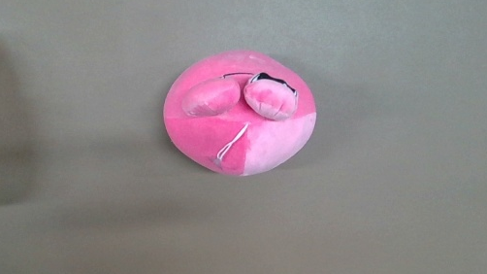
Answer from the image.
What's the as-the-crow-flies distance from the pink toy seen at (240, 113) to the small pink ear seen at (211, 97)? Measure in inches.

2 inches

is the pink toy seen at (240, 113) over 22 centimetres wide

no

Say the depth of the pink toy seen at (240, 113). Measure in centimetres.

39 centimetres

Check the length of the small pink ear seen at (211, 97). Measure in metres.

0.06 metres

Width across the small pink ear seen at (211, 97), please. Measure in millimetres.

33 millimetres

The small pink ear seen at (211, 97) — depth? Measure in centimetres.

35 centimetres

